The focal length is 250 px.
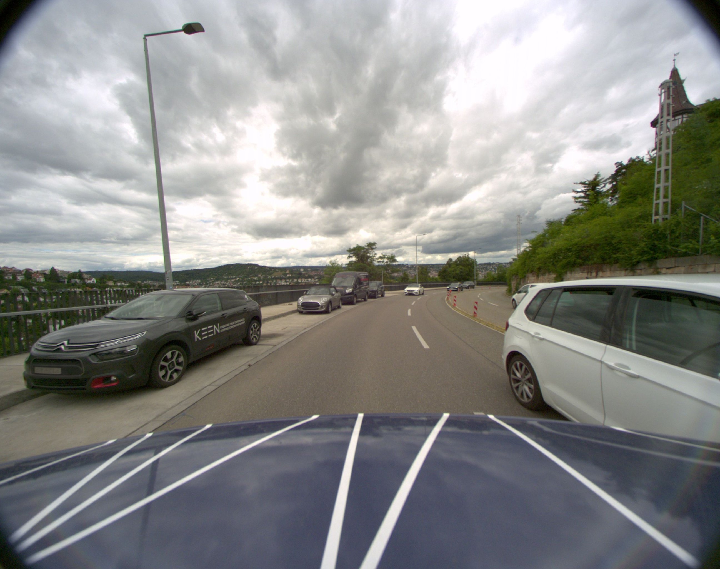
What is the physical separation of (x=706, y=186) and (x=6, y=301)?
2007cm

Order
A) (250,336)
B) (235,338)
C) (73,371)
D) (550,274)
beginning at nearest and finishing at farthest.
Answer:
(73,371) → (235,338) → (250,336) → (550,274)

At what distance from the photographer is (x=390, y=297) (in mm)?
27546

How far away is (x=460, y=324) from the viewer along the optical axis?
1013 cm

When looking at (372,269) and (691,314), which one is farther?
(372,269)

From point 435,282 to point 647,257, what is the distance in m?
46.7

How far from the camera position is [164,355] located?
4.04 metres

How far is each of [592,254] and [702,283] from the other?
5.73m

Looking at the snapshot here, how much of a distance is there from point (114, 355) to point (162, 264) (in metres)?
7.39

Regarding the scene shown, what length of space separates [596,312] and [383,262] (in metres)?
49.3

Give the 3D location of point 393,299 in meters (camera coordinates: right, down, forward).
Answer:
(3.16, 1.22, 24.70)

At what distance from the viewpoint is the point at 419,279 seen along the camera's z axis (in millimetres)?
56485

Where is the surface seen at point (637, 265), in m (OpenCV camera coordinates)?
(11.64, -0.91, 10.66)

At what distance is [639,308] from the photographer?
235 centimetres

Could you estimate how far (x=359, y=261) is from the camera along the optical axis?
45.0 metres

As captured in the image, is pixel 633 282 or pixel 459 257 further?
pixel 459 257

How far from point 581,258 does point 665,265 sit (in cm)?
502

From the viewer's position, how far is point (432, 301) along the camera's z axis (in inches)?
895

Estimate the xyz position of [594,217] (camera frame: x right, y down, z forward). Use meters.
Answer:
(16.38, -4.91, 17.78)

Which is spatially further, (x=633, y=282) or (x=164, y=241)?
(x=633, y=282)

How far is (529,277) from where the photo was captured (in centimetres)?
2177

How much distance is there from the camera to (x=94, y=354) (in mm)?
3285

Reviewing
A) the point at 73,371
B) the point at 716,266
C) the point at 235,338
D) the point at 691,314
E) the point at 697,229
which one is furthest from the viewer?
the point at 697,229
